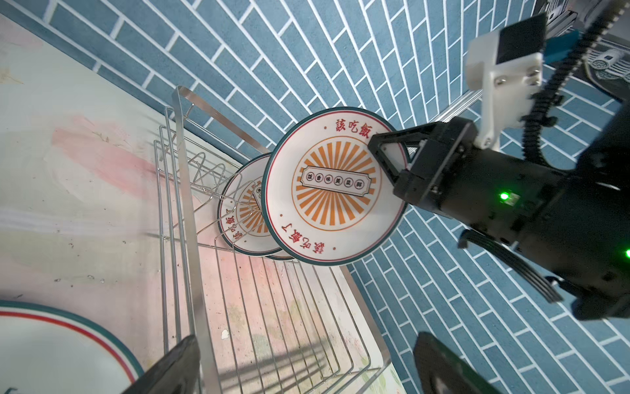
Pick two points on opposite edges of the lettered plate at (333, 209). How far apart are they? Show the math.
Actual size ≈ 16.5 cm
Edges: (319, 112), (343, 263)
Apparent size = √((343 - 319)² + (263 - 112)²) = 153 px
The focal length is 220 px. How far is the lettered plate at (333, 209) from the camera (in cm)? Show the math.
Distance from the camera = focal length × actual size / apparent size = 220 × 16.5 / 153 = 23.7 cm
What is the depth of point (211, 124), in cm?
51.5
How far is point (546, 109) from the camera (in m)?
0.147
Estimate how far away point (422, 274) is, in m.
0.710
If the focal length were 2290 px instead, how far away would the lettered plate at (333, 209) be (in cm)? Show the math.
Distance from the camera = focal length × actual size / apparent size = 2290 × 16.5 / 153 = 247.0 cm
